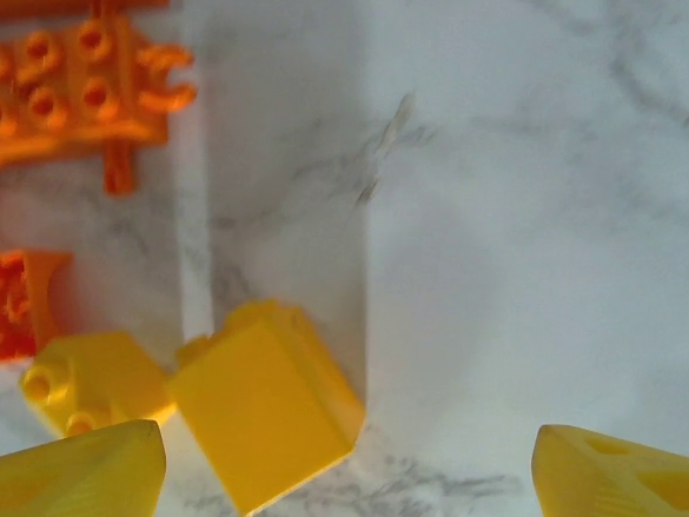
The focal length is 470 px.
Looking at this photo, what's the depth of the smooth-faced yellow brick at <270, 419> (centimeters)? Round it. Digits only. Answer: 10
Find the marble table. Give the pixel, then the depth in centimeters. Answer: <535, 159>, 13 centimetres
please estimate depth for point <63, 257>
(Unit: centimeters) Round it. Digits only. Answer: 14
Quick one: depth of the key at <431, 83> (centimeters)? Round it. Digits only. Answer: key not visible
